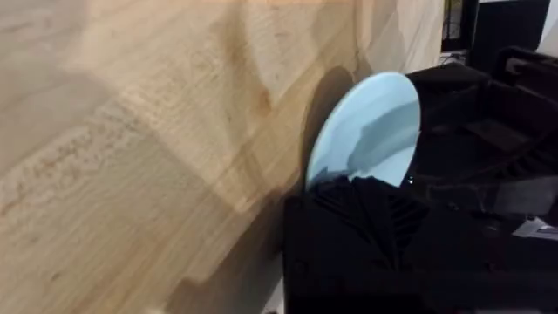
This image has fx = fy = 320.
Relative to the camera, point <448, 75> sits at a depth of 9.7 in.
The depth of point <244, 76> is 4.9 in.
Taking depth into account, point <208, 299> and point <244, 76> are 3.5 in apart.
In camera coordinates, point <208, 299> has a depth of 4.8 in.
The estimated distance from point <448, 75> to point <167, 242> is 9.5 in.
